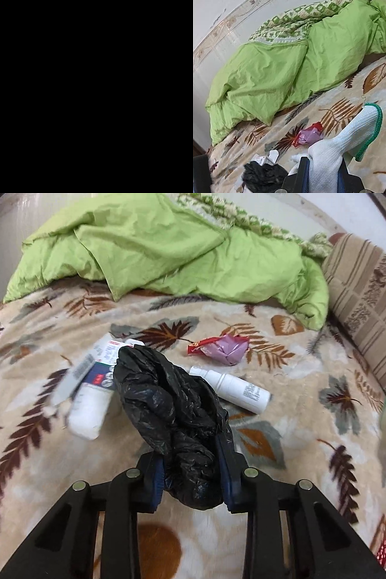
> Which sits in front relative to the camera, point (256, 68) or the white glove at (334, 161)?
The white glove at (334, 161).
> Point (206, 128) is how far from the camera?
117.6 cm.
> Give me the range from the camera to point (262, 88).
59.6 cm.
> What's the distance from my viewpoint to point (286, 43)?
62.2 cm.
> Am I right that point (245, 159) is closer to the camera than point (263, 17), or not? Write 1 for yes and 0 for no.
1
> Point (224, 26) is less than 160 cm from camera, true? Write 1 for yes and 0 for no.
1
